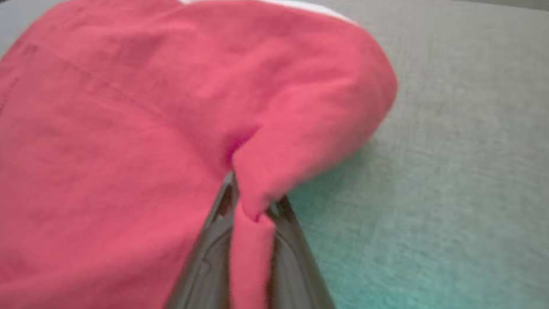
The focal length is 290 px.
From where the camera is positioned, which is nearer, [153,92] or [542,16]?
[153,92]

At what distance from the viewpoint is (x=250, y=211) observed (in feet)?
0.253

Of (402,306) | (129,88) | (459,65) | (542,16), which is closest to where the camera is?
(402,306)

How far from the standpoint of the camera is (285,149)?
0.086 m

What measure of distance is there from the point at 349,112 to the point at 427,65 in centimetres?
10.1

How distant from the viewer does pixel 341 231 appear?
107 mm

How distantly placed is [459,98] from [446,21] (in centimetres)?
9.0

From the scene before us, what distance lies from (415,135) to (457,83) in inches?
1.90

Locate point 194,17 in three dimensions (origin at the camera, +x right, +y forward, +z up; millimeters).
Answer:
(-34, 121, 59)

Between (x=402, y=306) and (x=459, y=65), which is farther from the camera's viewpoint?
(x=459, y=65)

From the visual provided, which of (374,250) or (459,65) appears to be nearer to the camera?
(374,250)

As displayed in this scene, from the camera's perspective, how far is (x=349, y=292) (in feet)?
0.308

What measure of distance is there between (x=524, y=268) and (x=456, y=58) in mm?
121

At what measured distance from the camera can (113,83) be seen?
111 mm

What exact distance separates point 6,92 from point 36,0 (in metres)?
0.361

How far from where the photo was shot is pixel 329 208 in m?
0.112

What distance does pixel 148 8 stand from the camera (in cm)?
13.3

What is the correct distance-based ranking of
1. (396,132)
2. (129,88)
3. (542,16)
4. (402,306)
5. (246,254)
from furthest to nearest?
(542,16) → (396,132) → (129,88) → (402,306) → (246,254)

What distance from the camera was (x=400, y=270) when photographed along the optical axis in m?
0.097

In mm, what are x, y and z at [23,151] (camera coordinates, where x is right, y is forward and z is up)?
(-95, 99, 1)

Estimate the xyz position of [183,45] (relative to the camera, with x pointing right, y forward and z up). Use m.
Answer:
(-0.037, 0.115, 0.045)

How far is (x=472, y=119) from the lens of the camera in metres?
0.137

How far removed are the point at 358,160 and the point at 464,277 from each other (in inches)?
2.10
